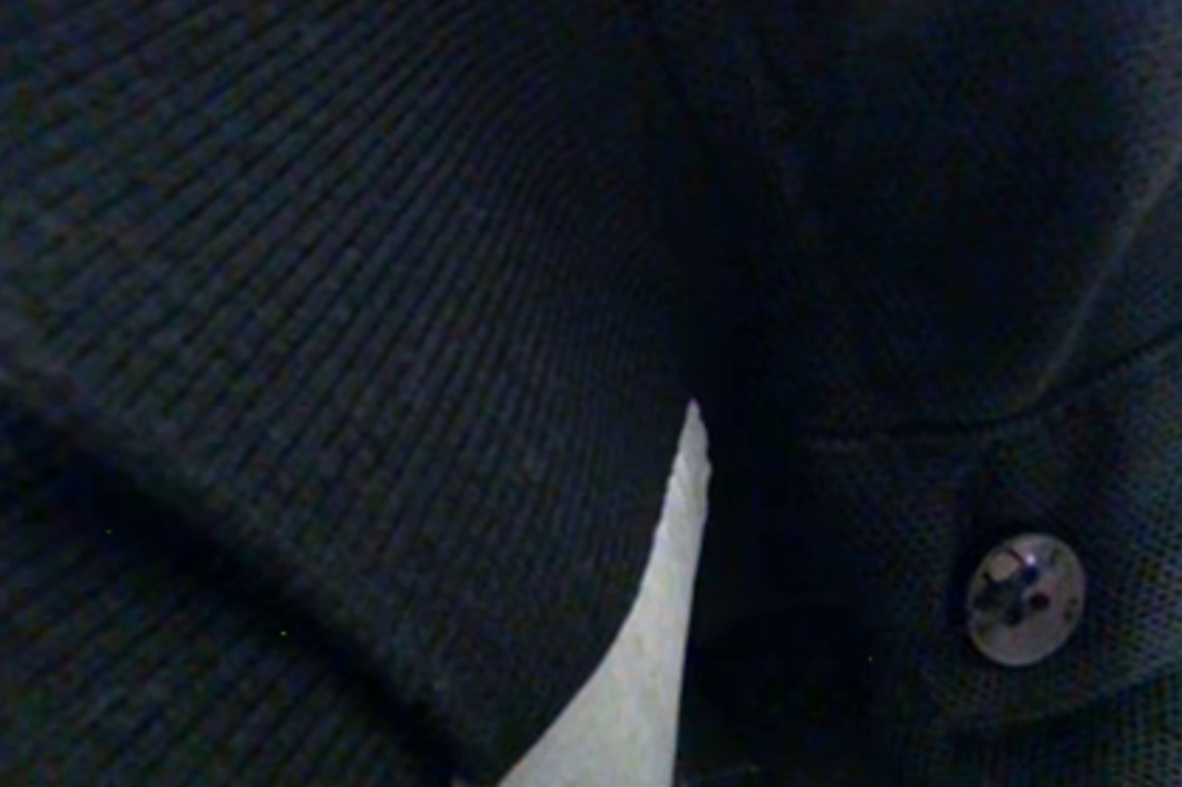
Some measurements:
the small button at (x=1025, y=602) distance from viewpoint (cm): 9
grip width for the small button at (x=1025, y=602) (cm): 1
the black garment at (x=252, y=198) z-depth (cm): 6
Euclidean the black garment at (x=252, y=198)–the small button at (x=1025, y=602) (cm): 8
